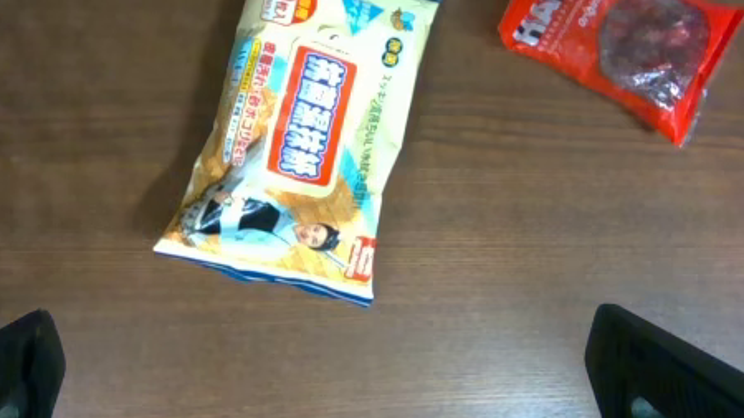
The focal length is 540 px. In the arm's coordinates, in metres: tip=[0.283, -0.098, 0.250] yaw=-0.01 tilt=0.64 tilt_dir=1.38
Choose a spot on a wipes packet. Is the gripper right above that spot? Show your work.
Wipes packet: pixel (278, 217)
Going straight down, the gripper lands at: (276, 271)
Error right in the picture ≈ 0.001 m
Error up in the picture ≈ 0.032 m
Picture right, in the arm's axes = (cos(yaw), sin(yaw)) = (cos(-0.01), sin(-0.01)) = (1.000, -0.010)
Picture up, in the arm's axes = (-sin(yaw), cos(yaw)) = (0.010, 1.000)
Move = error right * picture right + error up * picture up = 0.001 * (1.000, -0.010) + 0.032 * (0.010, 1.000) = (0.001, 0.032) m
Target = tip + move = (0.283, -0.098) + (0.001, 0.032) = (0.284, -0.066) m
Length of the move = sqrt(0.001^2 + 0.032^2) = 0.032 m
Lined up (within 0.02 m)? 0.032 >= 0.02, so no
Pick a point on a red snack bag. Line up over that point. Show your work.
Red snack bag: pixel (634, 35)
Going straight down, the gripper lands at: (276, 271)
Error right in the picture ≈ 0.247 m
Error up in the picture ≈ 0.161 m
Picture right, in the arm's axes = (cos(yaw), sin(yaw)) = (cos(-0.01), sin(-0.01)) = (1.000, -0.010)
Picture up, in the arm's axes = (-sin(yaw), cos(yaw)) = (0.010, 1.000)
Move = error right * picture right + error up * picture up = 0.247 * (1.000, -0.010) + 0.161 * (0.010, 1.000) = (0.249, 0.159) m
Target = tip + move = (0.283, -0.098) + (0.249, 0.159) = (0.532, 0.061) m
Length of the move = sqrt(0.249^2 + 0.159^2) = 0.295 m
Lined up before moving (within 0.02 m)? 0.295 >= 0.02, so no
